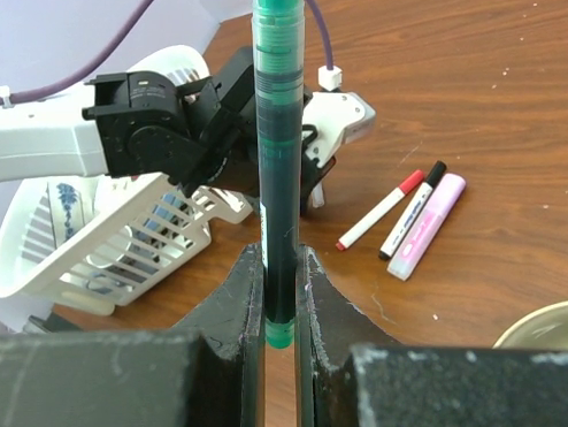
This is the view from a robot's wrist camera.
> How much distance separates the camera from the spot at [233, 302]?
The camera is 3.8 in from the spot at [233, 302].
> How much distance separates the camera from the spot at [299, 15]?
The camera is 3.2 in from the spot at [299, 15].
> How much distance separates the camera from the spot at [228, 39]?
The camera is 37.7 in from the spot at [228, 39].
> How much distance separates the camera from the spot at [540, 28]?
The camera is 19.8 in from the spot at [540, 28].
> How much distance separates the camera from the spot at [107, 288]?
The camera is 24.5 in from the spot at [107, 288].
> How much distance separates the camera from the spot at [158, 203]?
The camera is 20.9 in from the spot at [158, 203].
